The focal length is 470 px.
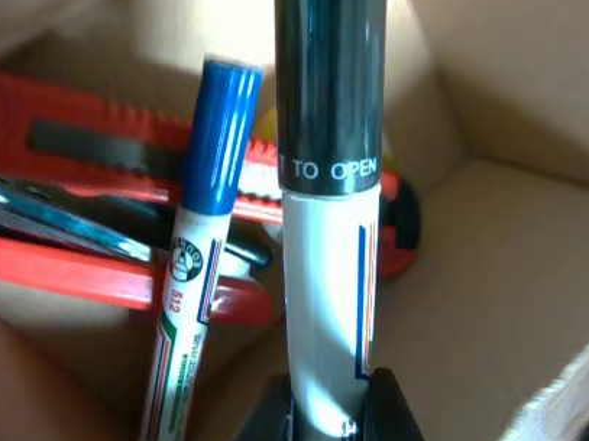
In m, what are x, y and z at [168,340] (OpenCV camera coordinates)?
(-0.038, 0.036, 0.142)

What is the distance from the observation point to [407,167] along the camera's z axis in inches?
7.75

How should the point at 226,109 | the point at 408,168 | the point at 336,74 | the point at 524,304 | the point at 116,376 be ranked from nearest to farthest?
the point at 336,74, the point at 226,109, the point at 524,304, the point at 116,376, the point at 408,168

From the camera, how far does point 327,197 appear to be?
0.217 ft

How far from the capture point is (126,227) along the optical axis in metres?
0.149

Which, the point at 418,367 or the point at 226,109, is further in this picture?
the point at 418,367

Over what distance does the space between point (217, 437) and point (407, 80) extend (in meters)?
0.152

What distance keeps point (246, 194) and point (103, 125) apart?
4.4cm

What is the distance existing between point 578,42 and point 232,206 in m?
0.104

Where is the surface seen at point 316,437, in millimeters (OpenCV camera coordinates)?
(4, 38, 81)

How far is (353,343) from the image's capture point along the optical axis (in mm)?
75

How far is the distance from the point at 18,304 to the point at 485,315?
15.0cm

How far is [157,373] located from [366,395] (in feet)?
0.294

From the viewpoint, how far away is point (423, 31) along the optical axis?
17.9cm

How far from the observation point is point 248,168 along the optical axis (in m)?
0.141

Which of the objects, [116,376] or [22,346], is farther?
[116,376]

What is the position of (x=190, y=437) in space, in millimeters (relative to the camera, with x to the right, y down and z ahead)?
(-38, 80, 173)

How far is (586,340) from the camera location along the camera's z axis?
121mm

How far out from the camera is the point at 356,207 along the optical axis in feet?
0.220

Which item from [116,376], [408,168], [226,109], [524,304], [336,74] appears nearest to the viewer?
[336,74]

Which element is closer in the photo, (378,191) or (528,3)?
(378,191)

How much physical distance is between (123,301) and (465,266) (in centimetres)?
11.5

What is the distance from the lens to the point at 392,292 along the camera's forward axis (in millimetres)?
174
